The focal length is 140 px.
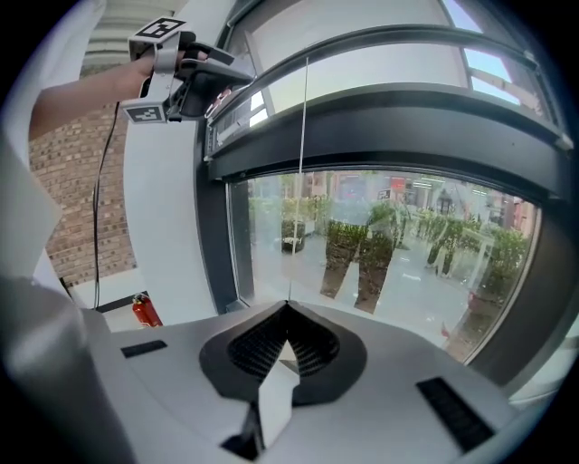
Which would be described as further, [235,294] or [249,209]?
[235,294]

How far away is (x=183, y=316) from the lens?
48.8 cm

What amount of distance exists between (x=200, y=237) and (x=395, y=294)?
64.5cm

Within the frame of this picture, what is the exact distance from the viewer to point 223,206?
0.51 metres

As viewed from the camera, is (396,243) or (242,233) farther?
(242,233)

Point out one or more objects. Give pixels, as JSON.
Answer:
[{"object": "thin pull cord", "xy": [300, 165]}]

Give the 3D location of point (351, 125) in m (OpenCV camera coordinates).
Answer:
(0.085, -0.145, 0.146)

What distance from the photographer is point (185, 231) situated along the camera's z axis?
0.46 meters

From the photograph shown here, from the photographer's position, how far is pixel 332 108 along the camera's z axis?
5.89 inches

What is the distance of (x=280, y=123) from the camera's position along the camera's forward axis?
8.14 inches

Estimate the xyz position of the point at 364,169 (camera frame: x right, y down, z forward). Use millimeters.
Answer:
(138, -116, 216)

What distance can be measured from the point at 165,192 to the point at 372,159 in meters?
0.60

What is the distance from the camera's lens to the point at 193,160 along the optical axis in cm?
41.5

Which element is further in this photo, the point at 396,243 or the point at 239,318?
the point at 396,243

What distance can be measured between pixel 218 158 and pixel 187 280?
497 millimetres

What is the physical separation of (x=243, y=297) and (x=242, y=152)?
0.61 metres

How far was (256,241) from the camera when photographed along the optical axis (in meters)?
0.54

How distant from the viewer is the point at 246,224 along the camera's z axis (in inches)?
21.58
